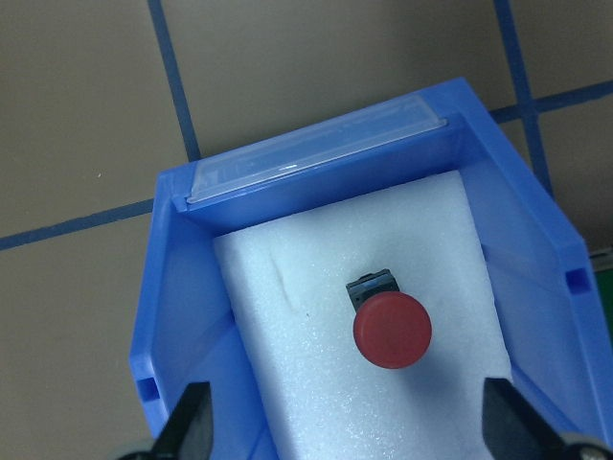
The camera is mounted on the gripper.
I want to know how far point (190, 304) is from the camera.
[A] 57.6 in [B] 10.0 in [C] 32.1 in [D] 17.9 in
[B] 10.0 in
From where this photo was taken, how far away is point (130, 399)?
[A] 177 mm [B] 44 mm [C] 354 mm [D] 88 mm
[C] 354 mm
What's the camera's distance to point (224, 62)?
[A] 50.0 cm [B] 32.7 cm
[B] 32.7 cm
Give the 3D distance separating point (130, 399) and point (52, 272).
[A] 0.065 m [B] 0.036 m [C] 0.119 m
[C] 0.119 m
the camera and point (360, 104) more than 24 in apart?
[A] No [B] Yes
[A] No
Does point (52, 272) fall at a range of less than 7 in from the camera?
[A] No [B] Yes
[A] No
